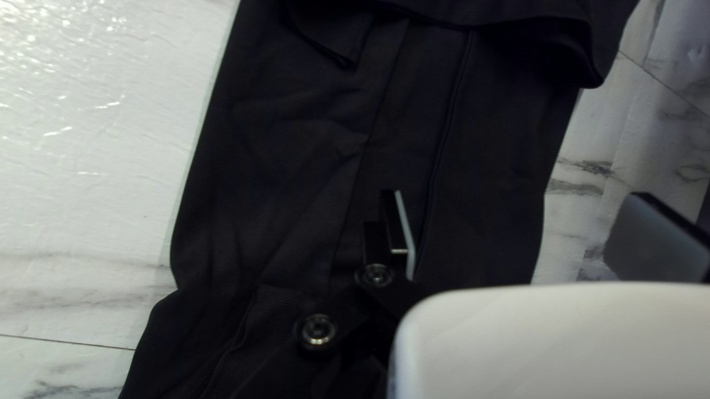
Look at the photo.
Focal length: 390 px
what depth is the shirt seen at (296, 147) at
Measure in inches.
Approx. 8.9 inches.
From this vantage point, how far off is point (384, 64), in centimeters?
Approx. 23.3 centimeters.
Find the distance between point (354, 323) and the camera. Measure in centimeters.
Approx. 9.8 centimeters.
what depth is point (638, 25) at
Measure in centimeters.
Approx. 33.8 centimeters.
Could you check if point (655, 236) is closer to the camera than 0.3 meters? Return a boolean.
True
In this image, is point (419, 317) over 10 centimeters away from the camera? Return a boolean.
False
